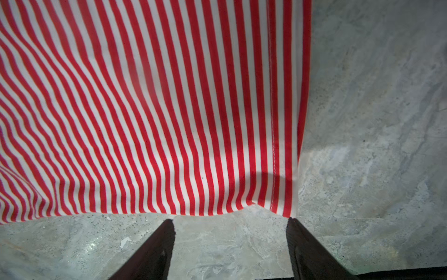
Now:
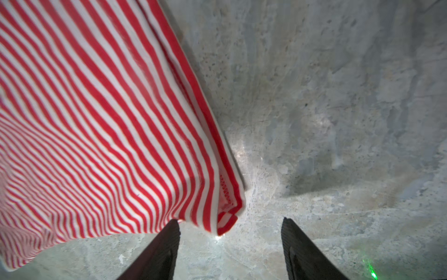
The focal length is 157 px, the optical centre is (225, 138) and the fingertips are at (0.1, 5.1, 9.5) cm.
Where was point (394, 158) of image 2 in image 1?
[395, 186]
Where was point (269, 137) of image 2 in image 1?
[331, 155]
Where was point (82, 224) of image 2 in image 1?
[106, 197]
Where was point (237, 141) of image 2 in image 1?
[308, 152]
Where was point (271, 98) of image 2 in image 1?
[346, 130]
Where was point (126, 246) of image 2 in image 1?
[140, 228]
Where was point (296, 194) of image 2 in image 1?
[329, 199]
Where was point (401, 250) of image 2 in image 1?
[374, 248]
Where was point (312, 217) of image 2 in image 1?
[331, 218]
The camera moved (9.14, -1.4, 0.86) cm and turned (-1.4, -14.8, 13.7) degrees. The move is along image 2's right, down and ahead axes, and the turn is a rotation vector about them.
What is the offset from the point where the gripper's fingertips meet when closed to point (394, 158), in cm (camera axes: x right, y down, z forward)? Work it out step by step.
Match in image 1: (395, 186)
Lens distortion: small
Without the rotation = (395, 186) rotated by (1.4, 14.8, -13.7) degrees = (531, 136)
Disparity in x = 531 - 394 = 137 px
Pixels from centre = 531 - 225 = 306 px
Depth = (focal length * move right - pixels from centre * move ahead) / disparity = (157 * 9.14 - 306 * 0.86) / 137 = (1434.98 - 263.16) / 137 = 1171.82 / 137 = 8.6 cm
Right of the camera = (x - centre x) * depth / focal length = (394 - 225) * 8.6 / 157 = 9.3 cm
Down from the camera = (y - centre y) * depth / focal length = (158 - 138) * 8.6 / 157 = 1.1 cm
Offset = (right, down, depth) - fingertips = (9.3, 1.1, 8.6) - (0.1, 5.1, 9.5) = (9.2, -4.0, -0.9) cm
Between the fingers? no
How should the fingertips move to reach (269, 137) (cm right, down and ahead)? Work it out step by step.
Match in image 1: (331, 155)
Lens distortion: small
Without the rotation = (331, 155) rotated by (1.4, 14.8, -13.7) degrees = (405, 117)
Disparity in x = 405 - 269 = 136 px
Pixels from centre = 405 - 225 = 180 px
Depth = (focal length * move right - pixels from centre * move ahead) / disparity = (157 * 9.14 - 180 * 0.86) / 136 = (1434.98 - 154.8) / 136 = 1280.18 / 136 = 9.4 cm
Right of the camera = (x - centre x) * depth / focal length = (269 - 225) * 9.4 / 157 = 2.6 cm
Down from the camera = (y - centre y) * depth / focal length = (137 - 138) * 9.4 / 157 = -0.1 cm
Offset = (right, down, depth) - fingertips = (2.6, -0.1, 9.4) - (0.1, 5.1, 9.5) = (2.5, -5.2, -0.1) cm
Between the fingers? no
